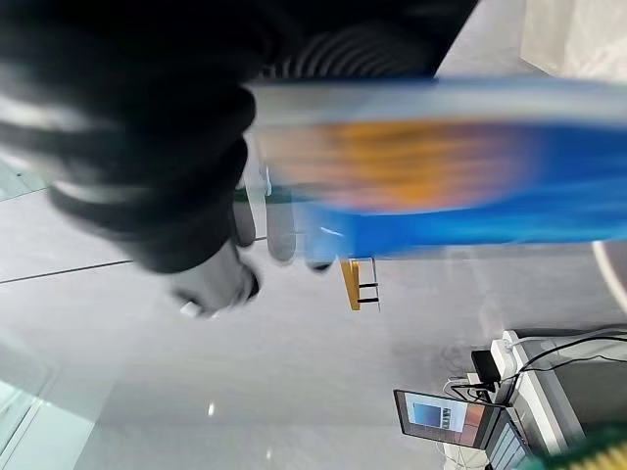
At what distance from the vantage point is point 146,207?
7.8cm

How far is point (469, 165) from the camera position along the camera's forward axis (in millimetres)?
98

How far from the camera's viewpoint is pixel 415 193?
0.108 metres

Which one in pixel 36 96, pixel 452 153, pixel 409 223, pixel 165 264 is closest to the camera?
pixel 36 96

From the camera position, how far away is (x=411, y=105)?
7.9cm

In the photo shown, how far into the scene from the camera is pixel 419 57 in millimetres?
77

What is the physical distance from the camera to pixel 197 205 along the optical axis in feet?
0.278

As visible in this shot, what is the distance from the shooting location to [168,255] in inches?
5.27

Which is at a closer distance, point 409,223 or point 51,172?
point 51,172

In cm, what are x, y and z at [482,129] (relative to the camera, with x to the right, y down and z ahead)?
(5.4, -3.5, 9.1)

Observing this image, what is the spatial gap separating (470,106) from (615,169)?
4.4cm

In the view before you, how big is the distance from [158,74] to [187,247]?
8.9 cm

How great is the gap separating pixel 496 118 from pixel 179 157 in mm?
89

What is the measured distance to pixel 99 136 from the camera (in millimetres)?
61

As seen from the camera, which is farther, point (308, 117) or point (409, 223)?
point (409, 223)

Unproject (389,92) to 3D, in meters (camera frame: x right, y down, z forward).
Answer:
(0.023, -0.040, 0.079)

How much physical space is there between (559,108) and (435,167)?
3.3cm
